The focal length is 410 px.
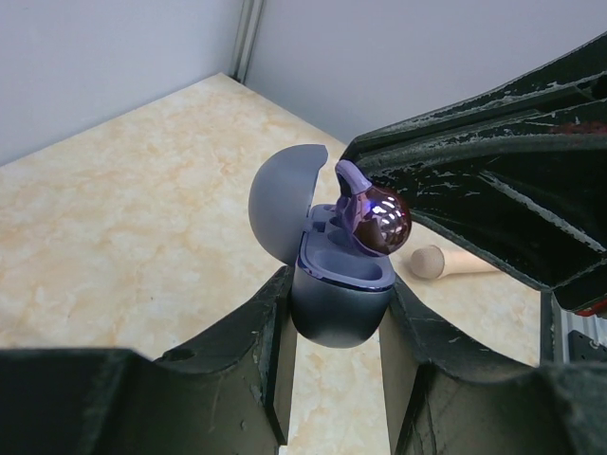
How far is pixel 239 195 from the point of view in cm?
58.9

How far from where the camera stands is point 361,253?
11.1cm

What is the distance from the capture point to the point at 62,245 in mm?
453

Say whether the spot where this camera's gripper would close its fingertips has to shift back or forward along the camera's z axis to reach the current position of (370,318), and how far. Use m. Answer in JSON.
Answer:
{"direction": "back", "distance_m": 0.041}

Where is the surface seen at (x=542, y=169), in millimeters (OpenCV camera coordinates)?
(65, -16, 106)

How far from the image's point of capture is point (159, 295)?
17.57 inches

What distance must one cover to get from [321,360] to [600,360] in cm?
41.2

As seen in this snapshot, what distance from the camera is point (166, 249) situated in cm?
48.9

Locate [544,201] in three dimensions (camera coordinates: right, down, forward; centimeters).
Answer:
(6.9, -0.7, 11.2)

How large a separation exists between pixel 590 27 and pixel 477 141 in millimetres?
654

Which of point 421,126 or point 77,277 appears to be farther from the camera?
point 77,277

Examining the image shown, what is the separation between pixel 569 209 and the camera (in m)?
0.114

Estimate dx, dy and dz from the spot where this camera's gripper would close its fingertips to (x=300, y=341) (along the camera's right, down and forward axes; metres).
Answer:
(-0.015, 0.108, 0.310)

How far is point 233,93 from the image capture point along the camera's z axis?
77.4 centimetres

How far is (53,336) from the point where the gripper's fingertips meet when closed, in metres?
0.346

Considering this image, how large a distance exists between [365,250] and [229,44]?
2.585 feet

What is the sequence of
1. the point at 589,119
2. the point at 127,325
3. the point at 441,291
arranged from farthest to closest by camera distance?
the point at 441,291 → the point at 127,325 → the point at 589,119

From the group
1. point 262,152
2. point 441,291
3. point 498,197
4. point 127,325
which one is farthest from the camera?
point 262,152

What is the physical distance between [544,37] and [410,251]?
0.388 m

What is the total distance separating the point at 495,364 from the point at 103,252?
0.465m

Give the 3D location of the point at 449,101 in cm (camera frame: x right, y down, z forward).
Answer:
(26.0, -22.4, 70.9)

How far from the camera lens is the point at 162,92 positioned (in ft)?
2.282

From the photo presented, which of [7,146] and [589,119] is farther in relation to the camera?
[7,146]

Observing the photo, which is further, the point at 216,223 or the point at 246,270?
the point at 216,223

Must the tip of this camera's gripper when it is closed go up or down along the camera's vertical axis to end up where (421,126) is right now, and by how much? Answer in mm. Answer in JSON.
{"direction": "up", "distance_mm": 47}

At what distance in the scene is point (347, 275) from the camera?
0.109 meters

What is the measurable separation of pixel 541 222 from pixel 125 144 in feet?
1.898
